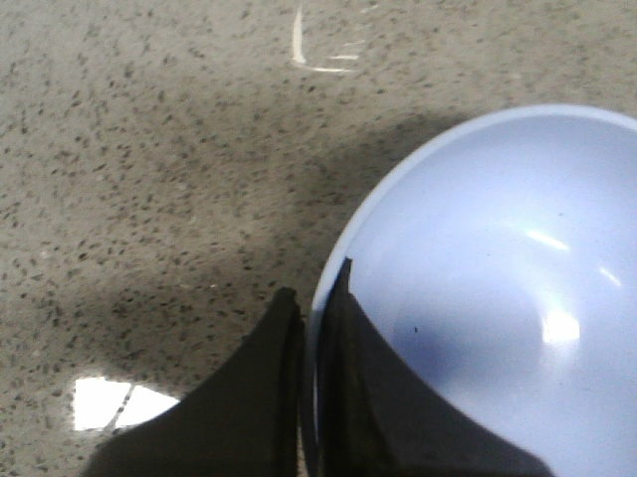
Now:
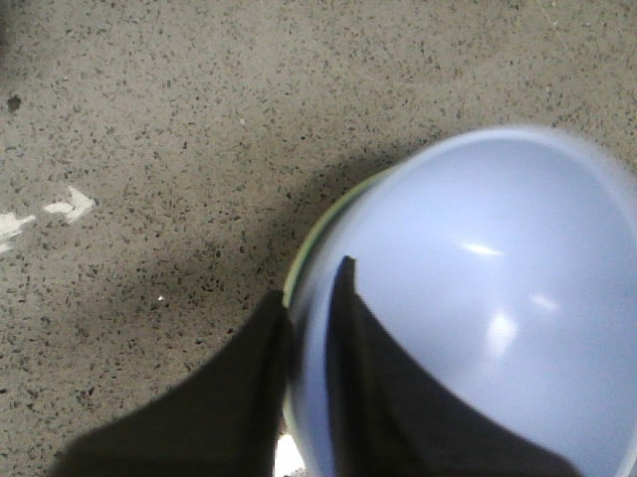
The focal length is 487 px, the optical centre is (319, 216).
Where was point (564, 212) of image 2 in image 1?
out of view
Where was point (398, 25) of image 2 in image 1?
out of view
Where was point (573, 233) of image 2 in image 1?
out of view
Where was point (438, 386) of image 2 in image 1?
on the gripper
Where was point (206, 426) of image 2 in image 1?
on the gripper
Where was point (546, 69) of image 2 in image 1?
out of view
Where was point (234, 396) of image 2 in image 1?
on the gripper
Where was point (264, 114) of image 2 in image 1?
out of view
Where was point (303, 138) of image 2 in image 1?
out of view
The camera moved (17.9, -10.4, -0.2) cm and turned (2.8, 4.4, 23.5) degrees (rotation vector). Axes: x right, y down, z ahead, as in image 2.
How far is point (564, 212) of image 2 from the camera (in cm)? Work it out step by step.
Same point in image 1: out of view, so can't triangulate
Estimated depth ≈ 16.5 cm
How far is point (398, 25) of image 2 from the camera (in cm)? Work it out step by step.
Same point in image 1: out of view, so can't triangulate
Estimated depth ≈ 25.4 cm
